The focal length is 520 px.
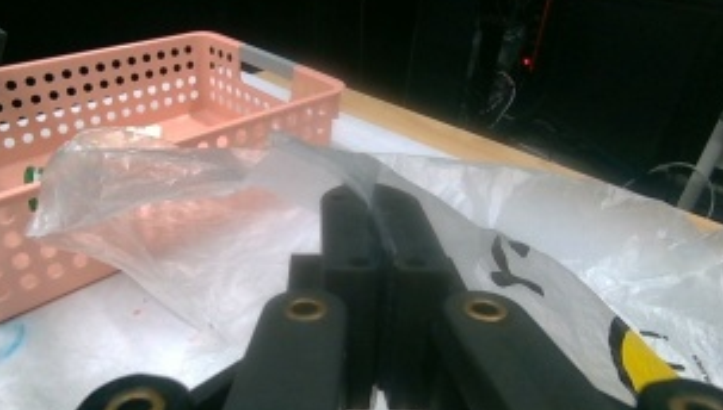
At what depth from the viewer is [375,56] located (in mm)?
1530

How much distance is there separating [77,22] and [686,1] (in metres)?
1.084

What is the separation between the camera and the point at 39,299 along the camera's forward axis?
284mm

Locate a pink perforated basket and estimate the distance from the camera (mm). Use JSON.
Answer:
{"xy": [118, 106], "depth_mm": 471}

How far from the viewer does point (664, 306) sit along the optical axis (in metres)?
0.290

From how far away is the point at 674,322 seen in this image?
0.284 meters

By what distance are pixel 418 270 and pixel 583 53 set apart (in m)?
1.940

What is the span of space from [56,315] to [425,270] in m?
0.282

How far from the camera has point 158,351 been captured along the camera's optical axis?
270mm

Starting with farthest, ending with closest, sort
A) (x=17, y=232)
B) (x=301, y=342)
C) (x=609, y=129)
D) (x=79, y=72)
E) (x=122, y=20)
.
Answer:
(x=609, y=129), (x=122, y=20), (x=79, y=72), (x=17, y=232), (x=301, y=342)

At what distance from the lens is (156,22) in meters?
1.095

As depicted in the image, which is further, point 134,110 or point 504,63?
point 504,63

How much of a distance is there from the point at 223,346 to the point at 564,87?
186.6 cm

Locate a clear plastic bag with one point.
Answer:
(175, 177)

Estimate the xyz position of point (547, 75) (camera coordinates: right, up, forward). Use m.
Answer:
(0.673, 0.473, 1.949)

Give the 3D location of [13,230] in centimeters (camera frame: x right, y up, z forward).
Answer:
(-18.1, -1.3, 25.4)

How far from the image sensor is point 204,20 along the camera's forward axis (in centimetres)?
119.6

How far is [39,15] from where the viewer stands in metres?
0.890

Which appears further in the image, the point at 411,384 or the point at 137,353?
the point at 137,353
